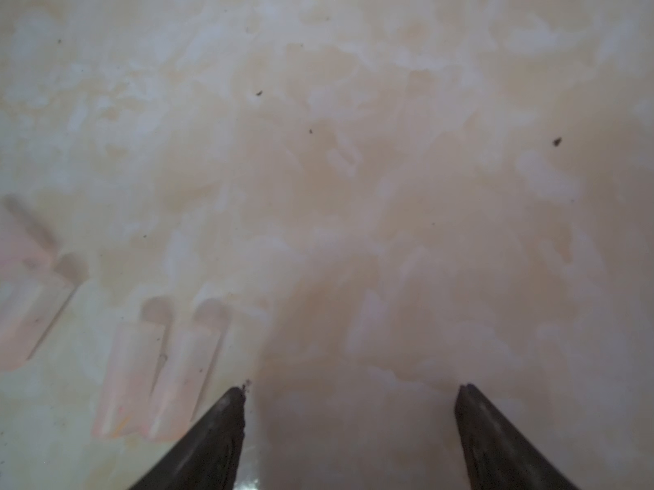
Nearer to camera: the spot at <31, 122>, or the spot at <276, 239>?
[a] the spot at <276, 239> [b] the spot at <31, 122>
Answer: a
Is the bench at <426, 170> less than 20 centimetres out from the lens?
[a] No [b] Yes
Answer: b
Find the distance between the spot at <276, 239> and the bench at <426, 170>.
[a] 6.6 centimetres [b] 11.8 centimetres
Answer: a
how about the spot at <88, 296>, is it farther than 7 centimetres from the camera
[a] Yes [b] No
Answer: a
Tell me whether the spot at <251, 452> is closer to the camera than the spot at <258, 94>.
[a] No [b] Yes
Answer: b
How far back from the lens is the spot at <260, 286>?
[a] 11.3 centimetres [b] 23.7 centimetres
Answer: a
Please report the distance between the lens and the spot at <357, 232>.
[a] 22.5 centimetres [b] 11.0 centimetres [c] 15.7 centimetres
Answer: b
Based on this photo, what's the distance between the spot at <357, 232> and the spot at <258, 94>?
[a] 7.5 centimetres [b] 4.8 centimetres
Answer: a
